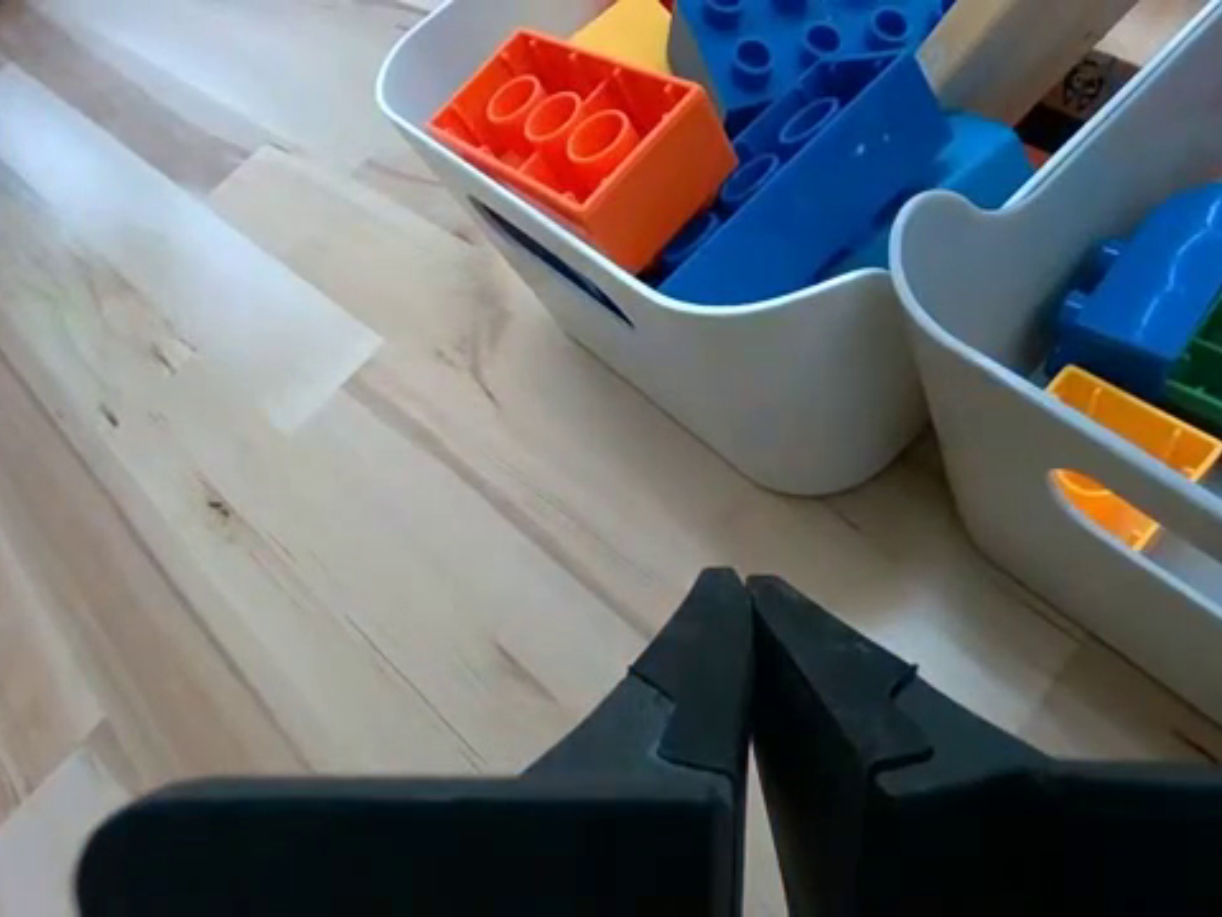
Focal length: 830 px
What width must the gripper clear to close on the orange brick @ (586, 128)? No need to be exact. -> roughly 0.03 meters
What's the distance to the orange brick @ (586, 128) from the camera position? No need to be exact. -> roughly 0.15 meters
